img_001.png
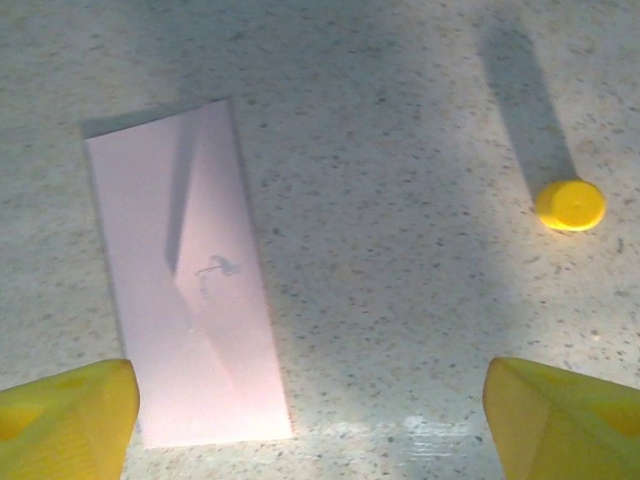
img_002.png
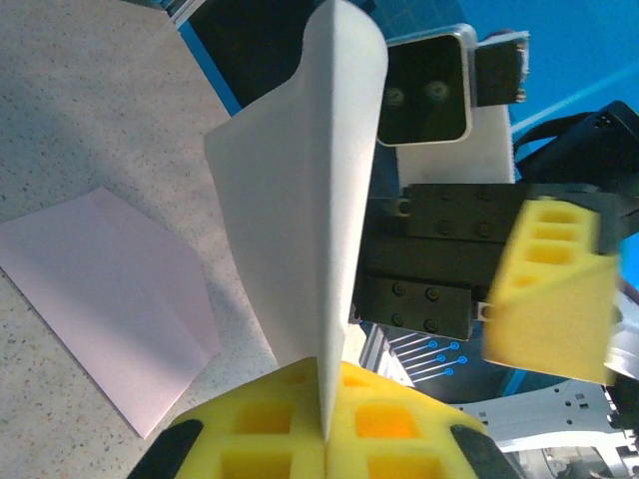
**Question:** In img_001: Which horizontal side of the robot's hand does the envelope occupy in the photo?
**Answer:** left

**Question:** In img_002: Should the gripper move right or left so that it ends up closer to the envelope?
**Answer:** left

